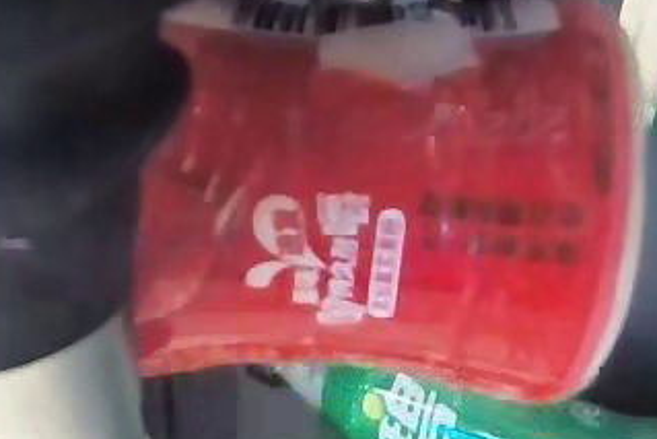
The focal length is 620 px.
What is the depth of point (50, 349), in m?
0.062
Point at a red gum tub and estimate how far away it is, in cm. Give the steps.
Location: (396, 223)
Edges: (381, 366), (404, 21)
Size in the image = √((404 − 381)² + (366 − 21)²) = 346 px
Physical size ≈ 4.9 cm
Distance = focal length × physical size / size in the image = 620 × 4.9 / 346 = 8.8 cm
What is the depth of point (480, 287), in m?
0.085
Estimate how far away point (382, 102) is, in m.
0.083
